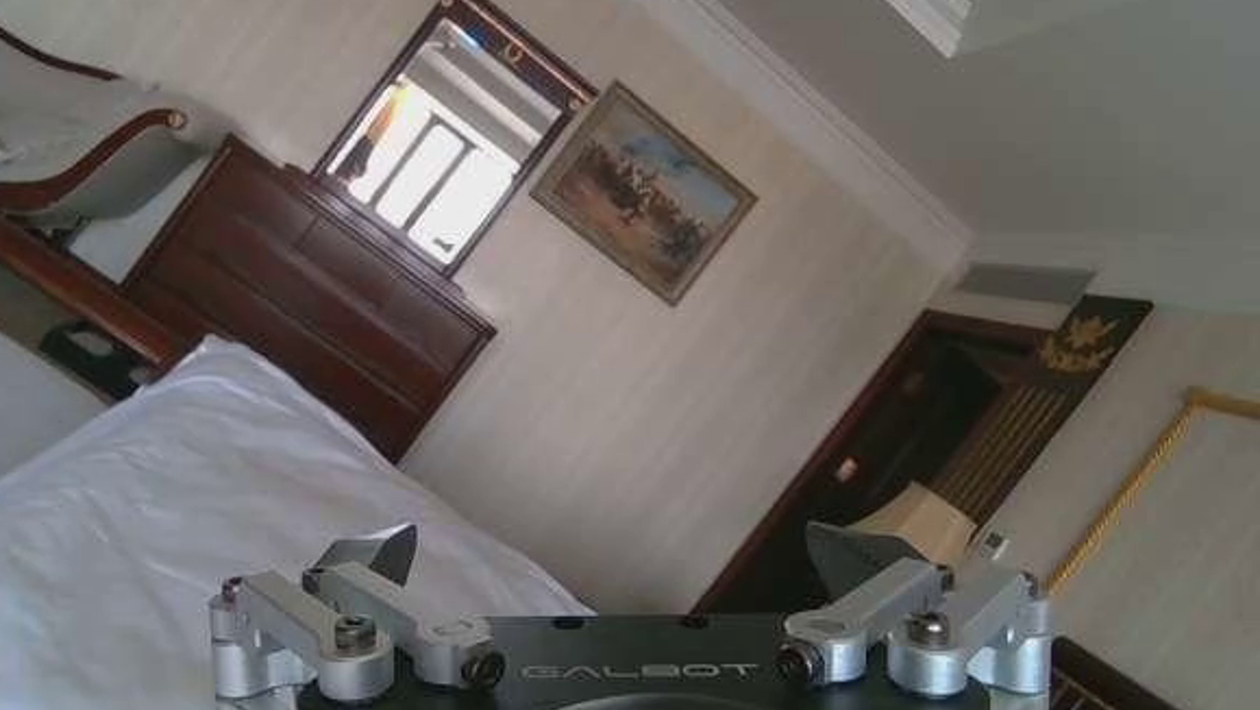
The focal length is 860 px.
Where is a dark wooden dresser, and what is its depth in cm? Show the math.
Pixel: (266, 262)
Edge pixels: (179, 210), (446, 395)
Size in the image = √((446 - 179)² + (395 - 210)²) = 325 px
Real size ≈ 111.2 cm
Depth = focal length × real size / size in the image = 860 × 111.2 / 325 = 294.3 cm
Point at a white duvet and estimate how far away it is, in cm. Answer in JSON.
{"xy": [38, 671], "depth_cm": 61.6}
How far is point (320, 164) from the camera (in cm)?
334.3
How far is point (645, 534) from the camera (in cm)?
381.8
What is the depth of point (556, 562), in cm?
376.7
